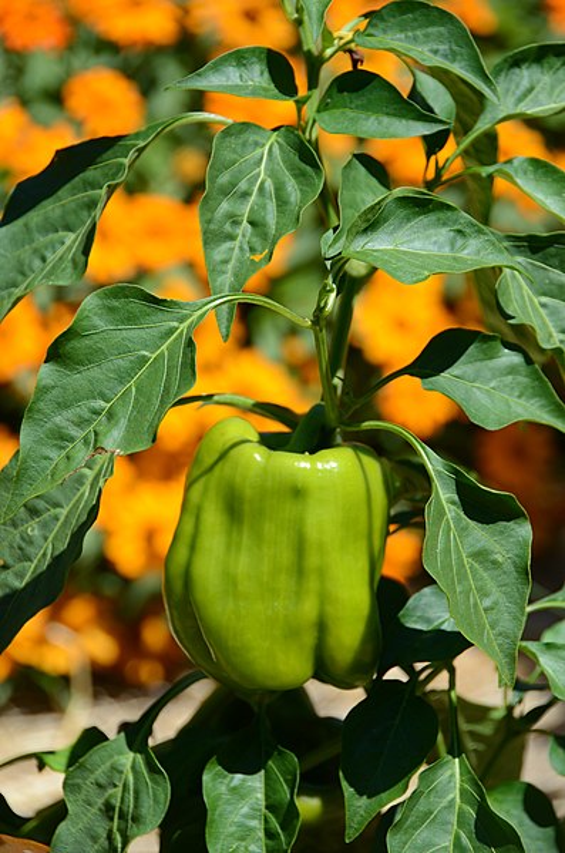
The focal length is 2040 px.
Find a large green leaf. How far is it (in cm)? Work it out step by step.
Position in the image: (477, 558)
Endpoints: (429, 447), (511, 684)
Size in pixels = sqrt((511 - 429)^2 + (684 - 447)^2) = 251 px
Actual size ≈ 8.3 cm
Distance from the camera = focal length * actual size / size in pixels = 2040 * 8.3 / 251 = 67.5 cm
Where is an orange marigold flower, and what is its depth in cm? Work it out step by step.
Position in the image: (104, 101)
Endpoints: (64, 86), (143, 118)
Size in pixels = sqrt((143 - 64)^2 + (118 - 86)^2) = 85 px
Actual size ≈ 6.1 cm
Distance from the camera = focal length * actual size / size in pixels = 2040 * 6.1 / 85 = 146.4 cm
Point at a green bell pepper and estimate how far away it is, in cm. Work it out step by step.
Position in the image: (278, 563)
Endpoints: (275, 435), (281, 688)
Size in pixels = sqrt((281 - 275)^2 + (688 - 435)^2) = 253 px
Actual size ≈ 9.0 cm
Distance from the camera = focal length * actual size / size in pixels = 2040 * 9.0 / 253 = 72.6 cm
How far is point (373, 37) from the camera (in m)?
0.715
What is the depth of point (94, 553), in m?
1.393
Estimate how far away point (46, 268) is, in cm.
71.9
